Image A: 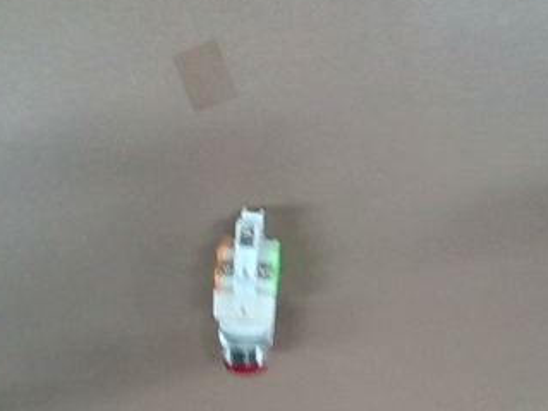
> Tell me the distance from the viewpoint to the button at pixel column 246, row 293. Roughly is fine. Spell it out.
three hundred twenty-eight millimetres
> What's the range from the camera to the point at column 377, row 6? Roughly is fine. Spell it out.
three hundred twenty-two millimetres
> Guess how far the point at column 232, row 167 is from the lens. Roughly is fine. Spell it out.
three hundred forty-four millimetres
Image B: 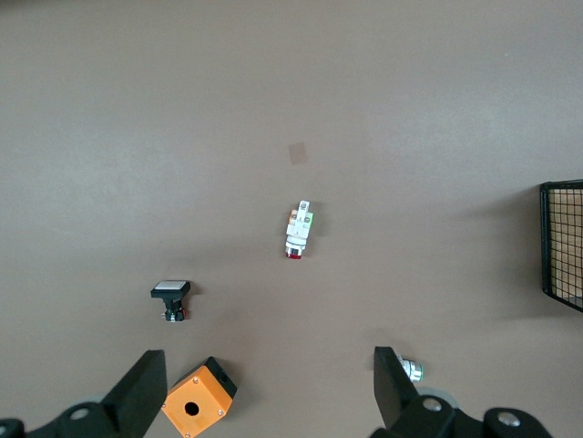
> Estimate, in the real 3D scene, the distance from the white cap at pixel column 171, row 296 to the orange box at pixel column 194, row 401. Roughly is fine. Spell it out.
one hundred fifty-five millimetres
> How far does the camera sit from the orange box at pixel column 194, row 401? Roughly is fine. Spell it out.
five hundred five millimetres
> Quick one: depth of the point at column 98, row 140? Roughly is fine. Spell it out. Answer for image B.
five hundred forty-five millimetres
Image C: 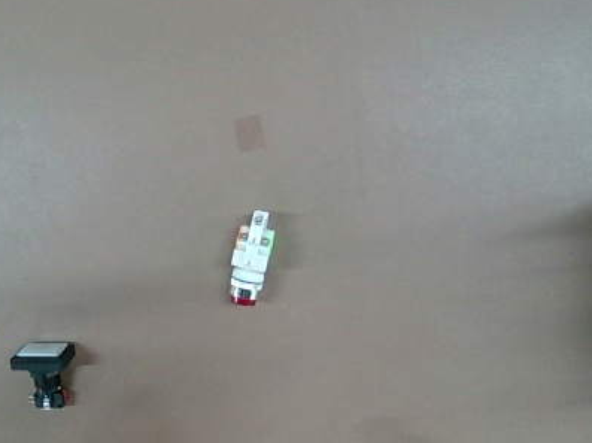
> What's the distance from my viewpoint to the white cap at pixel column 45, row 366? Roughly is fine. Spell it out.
five hundred three millimetres
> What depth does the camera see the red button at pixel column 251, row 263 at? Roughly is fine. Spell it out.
four hundred ninety-four millimetres
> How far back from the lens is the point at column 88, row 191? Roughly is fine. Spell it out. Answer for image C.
five hundred twenty-four millimetres
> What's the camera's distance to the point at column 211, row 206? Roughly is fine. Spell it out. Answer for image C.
five hundred twenty-three millimetres
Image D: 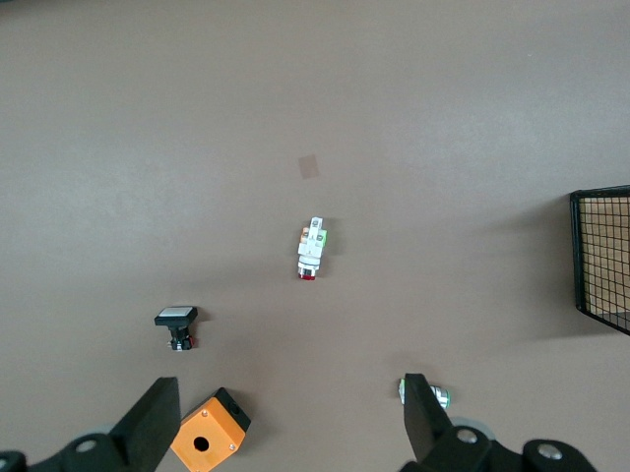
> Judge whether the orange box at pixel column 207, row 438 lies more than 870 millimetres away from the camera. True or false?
false
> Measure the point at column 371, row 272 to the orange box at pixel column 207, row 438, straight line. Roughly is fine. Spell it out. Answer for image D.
three hundred thirteen millimetres
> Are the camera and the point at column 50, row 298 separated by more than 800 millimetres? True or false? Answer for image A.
false
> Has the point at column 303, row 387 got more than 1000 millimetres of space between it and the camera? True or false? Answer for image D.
false
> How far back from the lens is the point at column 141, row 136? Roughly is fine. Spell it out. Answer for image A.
three hundred forty-three millimetres
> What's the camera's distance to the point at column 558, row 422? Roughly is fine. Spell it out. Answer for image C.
five hundred thirty-one millimetres
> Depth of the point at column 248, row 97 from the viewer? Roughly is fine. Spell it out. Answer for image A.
three hundred thirty-five millimetres
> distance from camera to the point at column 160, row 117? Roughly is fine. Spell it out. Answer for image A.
three hundred forty millimetres
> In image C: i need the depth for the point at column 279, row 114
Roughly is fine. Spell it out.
five hundred sixteen millimetres
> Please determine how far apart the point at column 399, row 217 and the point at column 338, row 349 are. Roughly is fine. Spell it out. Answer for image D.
two hundred four millimetres
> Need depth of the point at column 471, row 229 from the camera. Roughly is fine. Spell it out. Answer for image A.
three hundred forty-six millimetres
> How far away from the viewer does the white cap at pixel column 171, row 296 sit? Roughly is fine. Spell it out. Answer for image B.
five hundred twenty-six millimetres
